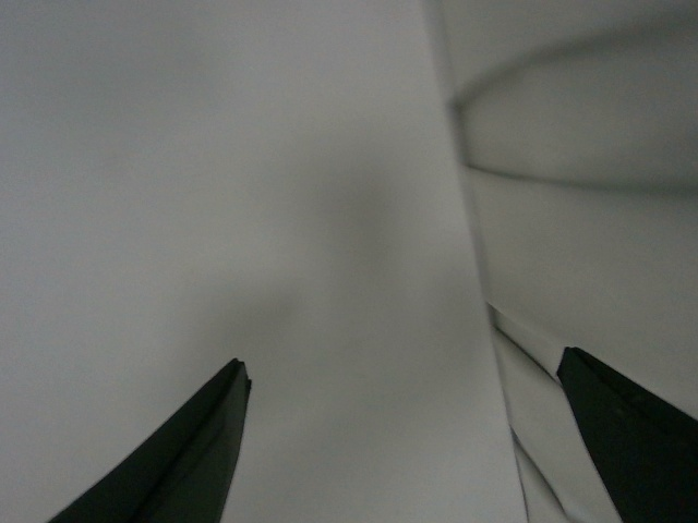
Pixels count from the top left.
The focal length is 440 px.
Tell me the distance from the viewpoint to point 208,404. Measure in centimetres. 8.4 cm
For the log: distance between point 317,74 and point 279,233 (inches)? 3.0 in
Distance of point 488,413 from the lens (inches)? 12.2 in
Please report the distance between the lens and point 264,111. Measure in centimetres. 19.1 cm
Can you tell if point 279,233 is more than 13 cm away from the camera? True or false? True
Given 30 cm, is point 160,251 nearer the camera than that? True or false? True
